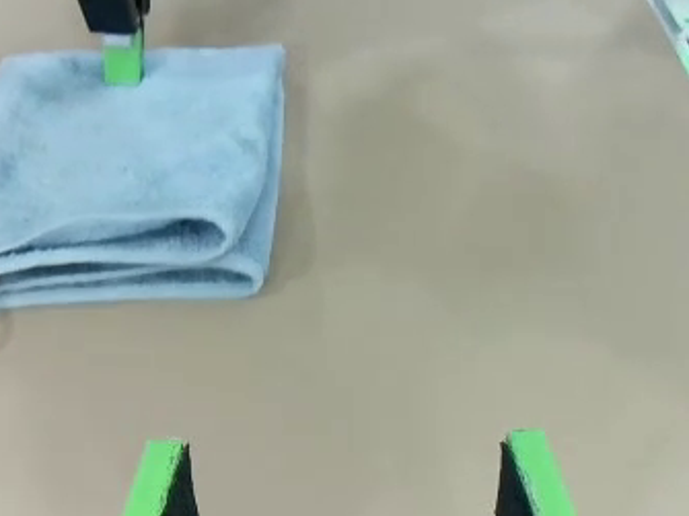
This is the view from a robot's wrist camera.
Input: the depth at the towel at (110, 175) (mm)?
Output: 384 mm.
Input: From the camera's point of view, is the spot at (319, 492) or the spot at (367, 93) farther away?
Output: The spot at (367, 93).
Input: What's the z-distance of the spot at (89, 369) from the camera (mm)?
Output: 343 mm.
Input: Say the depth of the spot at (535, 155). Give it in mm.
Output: 419 mm.
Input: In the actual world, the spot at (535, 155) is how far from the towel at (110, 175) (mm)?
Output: 238 mm.
